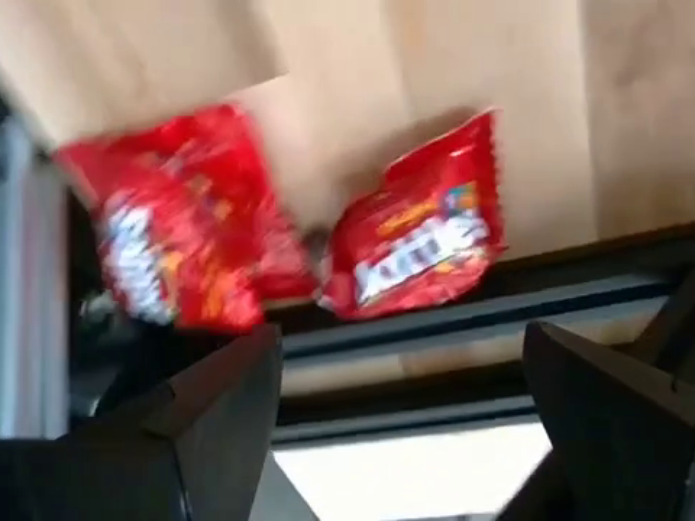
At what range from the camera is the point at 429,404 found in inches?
8.00

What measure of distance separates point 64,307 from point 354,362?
0.373 feet

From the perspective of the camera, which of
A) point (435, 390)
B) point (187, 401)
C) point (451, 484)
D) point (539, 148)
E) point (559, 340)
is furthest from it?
point (451, 484)

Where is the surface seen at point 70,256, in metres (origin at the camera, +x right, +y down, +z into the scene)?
(-0.105, -0.001, 0.181)

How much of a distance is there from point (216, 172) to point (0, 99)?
79 millimetres

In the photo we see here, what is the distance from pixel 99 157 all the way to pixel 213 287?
59mm

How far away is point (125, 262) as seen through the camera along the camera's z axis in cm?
16.8

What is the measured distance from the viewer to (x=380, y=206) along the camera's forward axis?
0.485ft

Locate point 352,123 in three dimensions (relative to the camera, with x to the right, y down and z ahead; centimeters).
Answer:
(0.2, -4.4, 15.3)

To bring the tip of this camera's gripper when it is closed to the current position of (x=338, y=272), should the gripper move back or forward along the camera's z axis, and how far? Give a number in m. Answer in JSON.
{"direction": "forward", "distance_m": 0.047}

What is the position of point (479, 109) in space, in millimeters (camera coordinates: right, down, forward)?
(41, -47, 144)

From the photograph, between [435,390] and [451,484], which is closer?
[435,390]

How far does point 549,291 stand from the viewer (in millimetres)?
159

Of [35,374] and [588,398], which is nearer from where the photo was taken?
[588,398]

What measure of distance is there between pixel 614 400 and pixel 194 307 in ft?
0.489

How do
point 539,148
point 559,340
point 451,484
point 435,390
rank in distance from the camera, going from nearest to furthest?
point 559,340, point 539,148, point 435,390, point 451,484

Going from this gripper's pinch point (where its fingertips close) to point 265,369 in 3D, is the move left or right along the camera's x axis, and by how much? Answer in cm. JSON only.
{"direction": "left", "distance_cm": 3.1}

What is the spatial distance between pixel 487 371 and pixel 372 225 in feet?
0.313

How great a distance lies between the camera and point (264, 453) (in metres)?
0.094

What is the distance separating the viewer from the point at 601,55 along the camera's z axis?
0.131 metres

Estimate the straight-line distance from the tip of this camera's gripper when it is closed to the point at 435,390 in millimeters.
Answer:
107

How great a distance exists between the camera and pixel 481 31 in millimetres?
132

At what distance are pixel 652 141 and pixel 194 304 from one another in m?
0.167

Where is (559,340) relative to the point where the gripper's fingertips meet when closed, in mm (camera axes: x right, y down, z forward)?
(27, -3, -19)

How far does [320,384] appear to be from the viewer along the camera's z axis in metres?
0.219

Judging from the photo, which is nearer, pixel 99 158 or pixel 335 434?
pixel 99 158

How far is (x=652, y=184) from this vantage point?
15.0 centimetres
